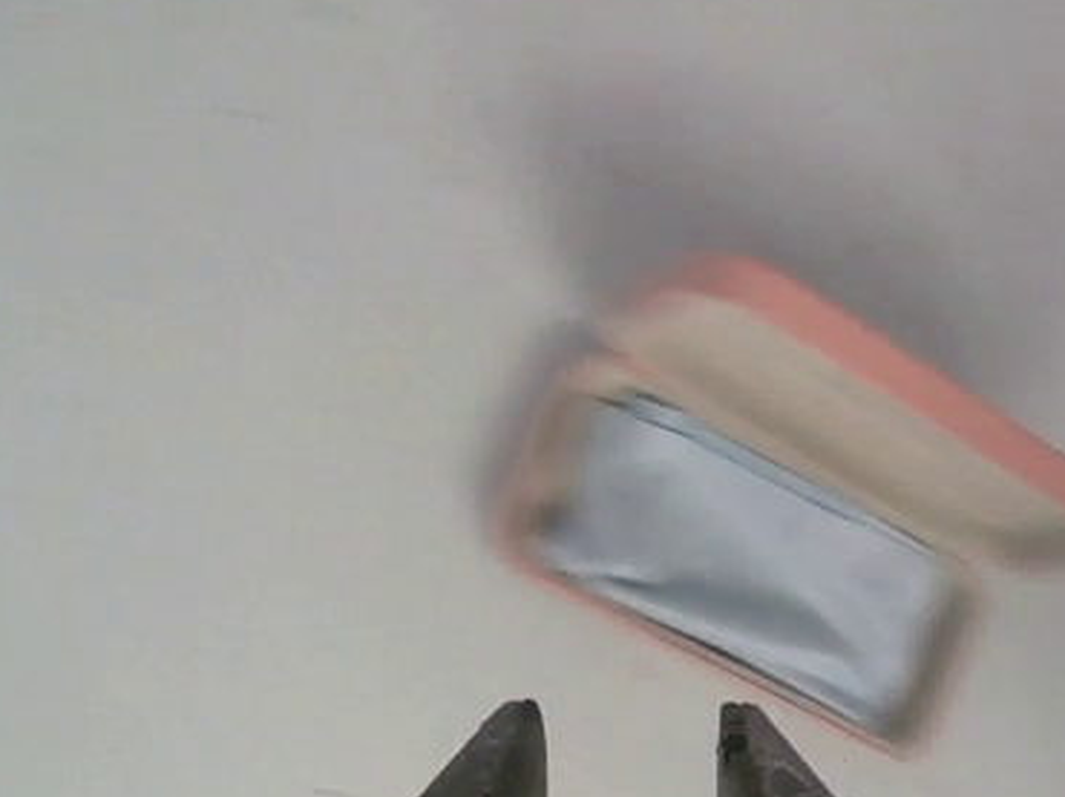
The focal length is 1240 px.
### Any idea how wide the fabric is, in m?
0.059

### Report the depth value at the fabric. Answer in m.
0.378

